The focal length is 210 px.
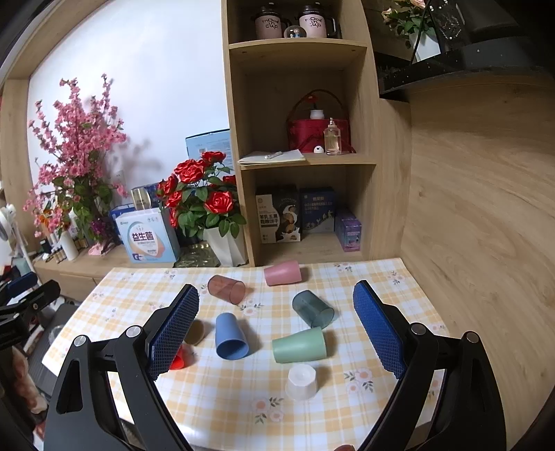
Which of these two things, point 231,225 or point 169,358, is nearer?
point 169,358

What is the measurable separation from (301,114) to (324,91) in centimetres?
14.3

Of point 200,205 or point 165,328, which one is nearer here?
point 165,328

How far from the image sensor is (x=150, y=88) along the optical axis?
0.791 metres

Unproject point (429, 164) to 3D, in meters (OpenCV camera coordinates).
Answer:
(0.438, -0.186, 0.468)

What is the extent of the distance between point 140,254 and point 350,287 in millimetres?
890

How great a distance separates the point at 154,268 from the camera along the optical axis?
784mm

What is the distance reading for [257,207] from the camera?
0.876 m

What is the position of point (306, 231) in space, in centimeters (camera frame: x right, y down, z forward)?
(14.8, 0.4, 98.6)

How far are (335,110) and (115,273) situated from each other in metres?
1.190

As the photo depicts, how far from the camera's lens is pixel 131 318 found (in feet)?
1.714

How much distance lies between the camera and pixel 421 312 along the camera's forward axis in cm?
45.5

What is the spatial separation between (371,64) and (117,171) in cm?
133.4

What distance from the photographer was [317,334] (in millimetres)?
387

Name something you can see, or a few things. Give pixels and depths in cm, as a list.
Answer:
- tablecloth [222, 399]: 32.1 cm

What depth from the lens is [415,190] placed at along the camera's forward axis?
1.849 feet

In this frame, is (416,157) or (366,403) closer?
(366,403)

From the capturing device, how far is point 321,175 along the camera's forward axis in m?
0.950
